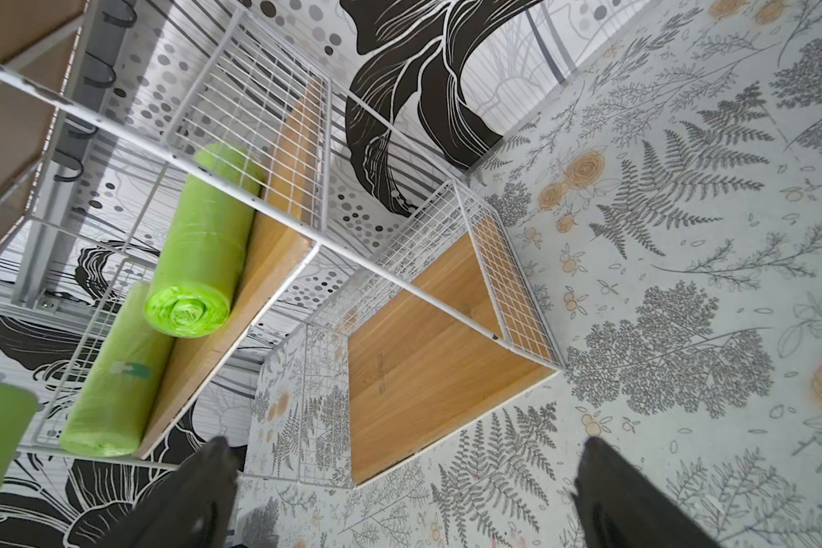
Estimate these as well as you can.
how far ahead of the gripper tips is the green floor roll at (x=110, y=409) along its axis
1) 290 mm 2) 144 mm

2

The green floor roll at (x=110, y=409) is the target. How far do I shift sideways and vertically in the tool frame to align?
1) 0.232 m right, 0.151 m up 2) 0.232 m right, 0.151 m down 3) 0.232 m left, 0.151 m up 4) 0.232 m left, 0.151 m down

4

